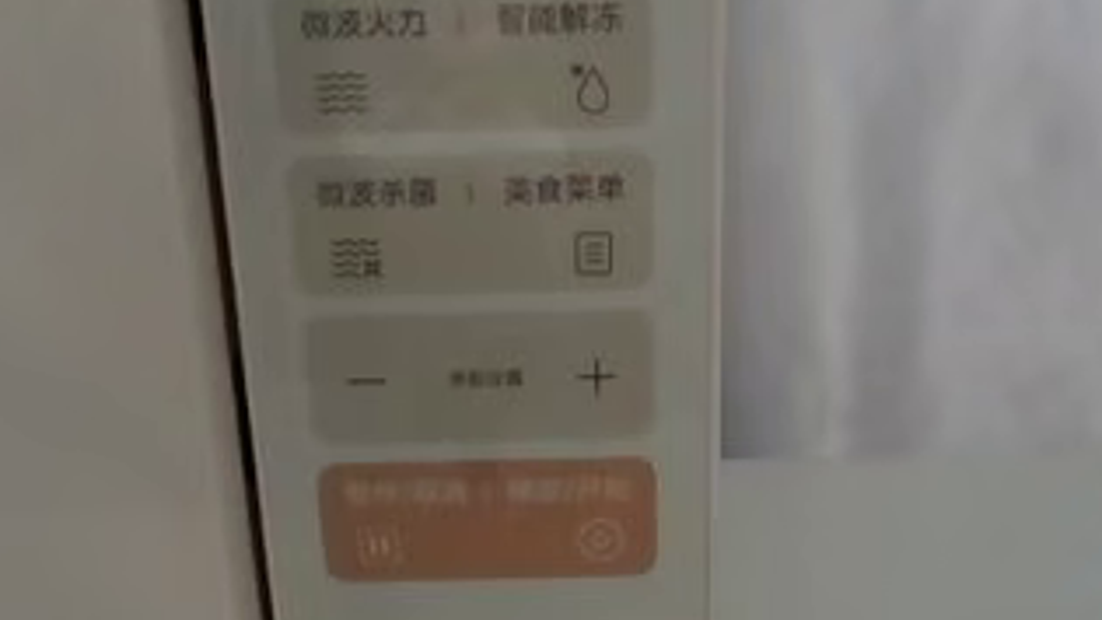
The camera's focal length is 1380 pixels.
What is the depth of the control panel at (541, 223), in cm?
22.4
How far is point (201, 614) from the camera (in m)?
0.252
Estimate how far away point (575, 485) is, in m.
0.242
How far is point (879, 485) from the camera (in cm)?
46.0
